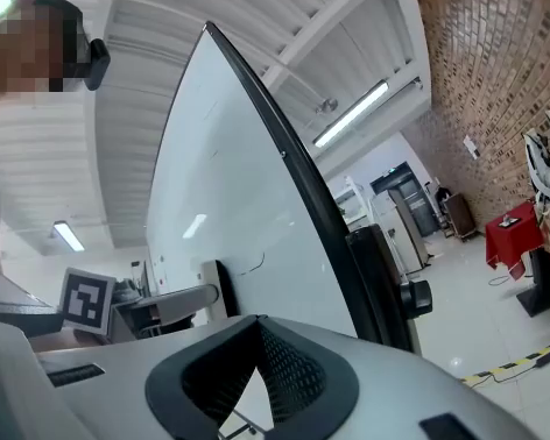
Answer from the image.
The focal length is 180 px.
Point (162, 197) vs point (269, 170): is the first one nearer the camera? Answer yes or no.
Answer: No
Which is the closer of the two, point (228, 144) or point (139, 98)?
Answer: The nearer one is point (228, 144).
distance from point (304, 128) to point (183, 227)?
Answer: Roughly 285.2 cm.
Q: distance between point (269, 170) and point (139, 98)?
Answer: I'd say 205.7 cm.
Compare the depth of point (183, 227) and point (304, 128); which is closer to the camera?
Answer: Point (183, 227) is the nearer one.
